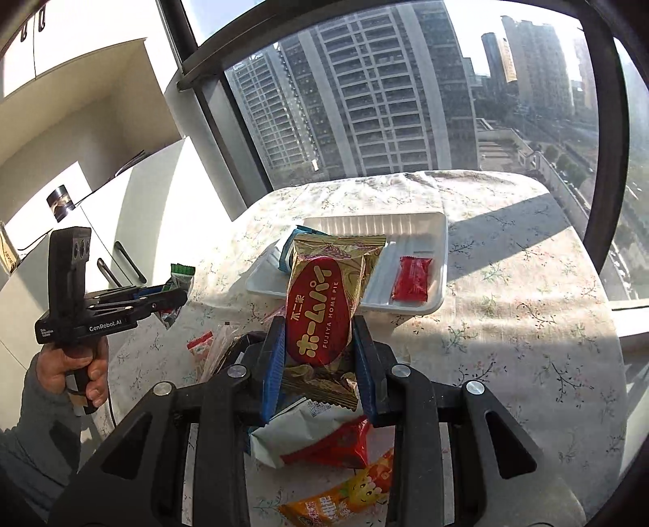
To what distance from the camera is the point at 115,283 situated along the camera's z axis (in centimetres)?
45.1

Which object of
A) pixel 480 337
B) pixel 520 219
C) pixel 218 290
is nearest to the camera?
pixel 480 337

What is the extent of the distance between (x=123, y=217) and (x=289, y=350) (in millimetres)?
604

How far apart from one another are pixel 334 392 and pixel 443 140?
0.635 m

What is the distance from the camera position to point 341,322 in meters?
0.108

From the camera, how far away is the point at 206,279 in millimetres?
480

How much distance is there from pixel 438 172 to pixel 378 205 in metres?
0.191

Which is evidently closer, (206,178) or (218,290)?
(218,290)

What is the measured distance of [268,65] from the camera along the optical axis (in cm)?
55.1

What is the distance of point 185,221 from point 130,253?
0.192m

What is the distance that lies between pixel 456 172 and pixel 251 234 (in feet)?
1.667

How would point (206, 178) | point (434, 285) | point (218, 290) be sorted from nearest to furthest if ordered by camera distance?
point (434, 285) → point (218, 290) → point (206, 178)

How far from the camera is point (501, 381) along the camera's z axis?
167 mm

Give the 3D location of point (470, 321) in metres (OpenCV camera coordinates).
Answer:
(0.167, 0.066, 0.230)

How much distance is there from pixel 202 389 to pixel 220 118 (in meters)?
0.785

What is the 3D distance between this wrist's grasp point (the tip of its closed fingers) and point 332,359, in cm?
2.7

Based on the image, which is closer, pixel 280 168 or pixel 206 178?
pixel 206 178

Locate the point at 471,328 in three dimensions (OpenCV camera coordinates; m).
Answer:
(0.164, 0.072, 0.224)

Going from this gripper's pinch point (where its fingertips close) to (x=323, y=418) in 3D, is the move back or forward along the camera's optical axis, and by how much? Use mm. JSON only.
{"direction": "forward", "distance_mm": 35}

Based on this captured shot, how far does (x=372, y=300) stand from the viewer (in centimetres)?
30.4

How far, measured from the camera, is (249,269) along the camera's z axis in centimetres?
45.7

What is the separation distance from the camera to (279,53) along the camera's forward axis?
515 mm

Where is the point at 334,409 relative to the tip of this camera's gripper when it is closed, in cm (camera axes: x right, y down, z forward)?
(1.3, 7.7, 3.8)

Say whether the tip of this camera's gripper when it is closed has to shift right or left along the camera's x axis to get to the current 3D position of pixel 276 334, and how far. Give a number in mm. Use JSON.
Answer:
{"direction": "left", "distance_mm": 18}

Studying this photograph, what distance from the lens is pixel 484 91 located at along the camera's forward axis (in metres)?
0.386

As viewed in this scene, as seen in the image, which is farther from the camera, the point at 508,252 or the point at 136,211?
the point at 136,211

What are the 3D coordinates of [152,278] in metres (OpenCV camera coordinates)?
(-0.430, 0.046, 0.557)
